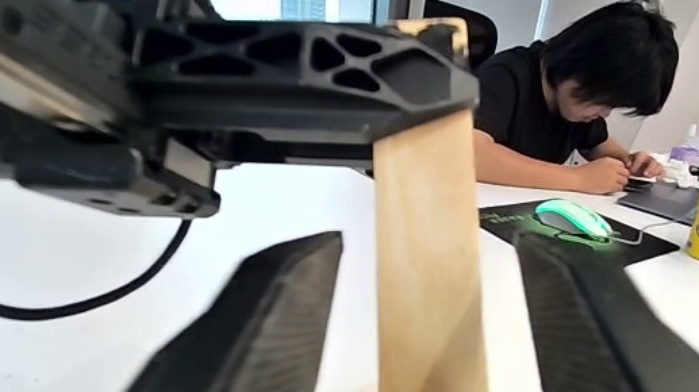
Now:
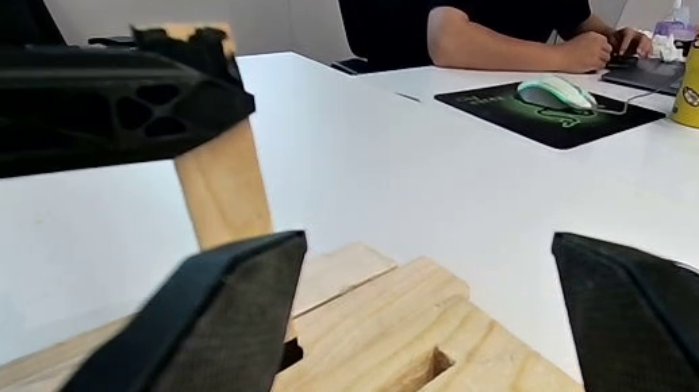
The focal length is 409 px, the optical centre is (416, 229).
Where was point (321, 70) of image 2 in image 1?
[355, 177]
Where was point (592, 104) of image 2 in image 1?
[608, 233]
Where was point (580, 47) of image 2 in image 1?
[597, 172]
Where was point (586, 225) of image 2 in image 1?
hidden
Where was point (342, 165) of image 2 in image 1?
[367, 283]
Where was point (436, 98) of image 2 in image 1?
hidden
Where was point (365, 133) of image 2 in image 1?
hidden
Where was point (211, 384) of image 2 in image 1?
on the gripper
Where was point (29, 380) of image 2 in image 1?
out of view
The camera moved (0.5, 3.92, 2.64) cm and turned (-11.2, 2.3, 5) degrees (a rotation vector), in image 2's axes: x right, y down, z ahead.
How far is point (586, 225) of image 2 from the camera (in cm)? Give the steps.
In image 1: hidden, so can't triangulate
Estimated depth ≈ 32.7 cm
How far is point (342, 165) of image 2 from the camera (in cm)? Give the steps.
In image 1: (367, 283)
Lens distortion: small
Corrected for the turn = (367, 283) rotated by (11.2, -2.3, -5) degrees = (352, 208)
Disparity in y = 208 − 165 = 43 px
Pixels from centre = 208 − 229 = -21 px
Depth = (focal length × move down − pixels from centre × move ahead) ÷ disparity = (409 × 3.92 − (-21) × 2.64) ÷ 43 = (1603.28 − (-55.44)) ÷ 43 = 1658.72 ÷ 43 = 38.6 cm
